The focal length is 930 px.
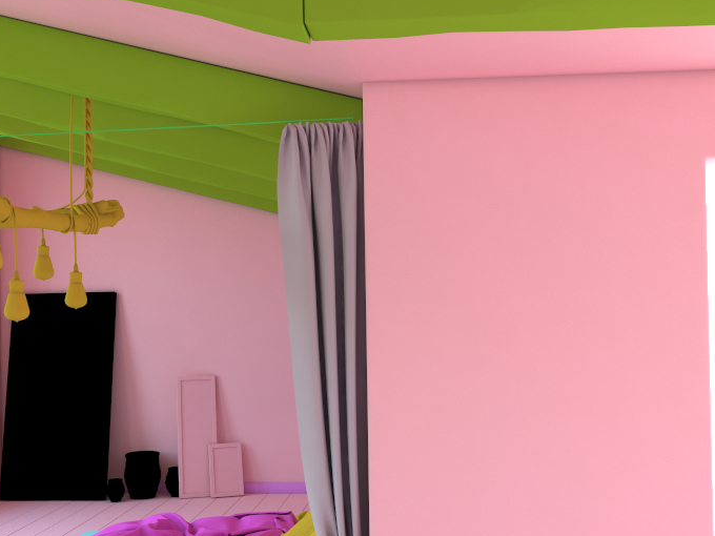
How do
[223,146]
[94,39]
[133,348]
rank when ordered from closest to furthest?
[94,39]
[223,146]
[133,348]

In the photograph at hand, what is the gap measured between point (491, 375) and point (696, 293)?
0.91 metres

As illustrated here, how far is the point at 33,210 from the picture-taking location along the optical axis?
13.7 feet

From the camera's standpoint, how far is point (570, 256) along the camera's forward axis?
153 inches

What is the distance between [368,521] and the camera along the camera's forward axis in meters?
4.22

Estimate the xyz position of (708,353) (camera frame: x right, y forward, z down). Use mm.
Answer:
(1444, 3835, 353)

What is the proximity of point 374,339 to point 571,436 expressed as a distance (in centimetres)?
91

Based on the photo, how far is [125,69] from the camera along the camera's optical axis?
4.42 meters

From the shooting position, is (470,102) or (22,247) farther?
(22,247)

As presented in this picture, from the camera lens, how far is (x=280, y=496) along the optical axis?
32.1 ft

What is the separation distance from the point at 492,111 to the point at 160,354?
274 inches

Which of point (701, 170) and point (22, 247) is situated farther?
point (22, 247)

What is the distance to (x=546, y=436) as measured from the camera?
12.7 ft

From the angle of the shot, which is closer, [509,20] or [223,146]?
[509,20]

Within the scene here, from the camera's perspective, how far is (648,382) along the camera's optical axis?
12.6ft

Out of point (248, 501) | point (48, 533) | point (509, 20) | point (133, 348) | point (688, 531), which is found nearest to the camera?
point (509, 20)

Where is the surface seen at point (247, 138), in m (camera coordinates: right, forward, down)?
(-0.75, 6.41, -0.89)

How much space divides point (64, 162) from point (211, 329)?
97.5 inches

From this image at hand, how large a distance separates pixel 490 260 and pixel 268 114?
1.27m

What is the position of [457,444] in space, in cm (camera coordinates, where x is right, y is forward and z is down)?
(42, 390, 74)

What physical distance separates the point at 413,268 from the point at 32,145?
7.46 m

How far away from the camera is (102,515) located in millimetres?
8984

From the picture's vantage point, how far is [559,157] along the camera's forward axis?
3.92 m
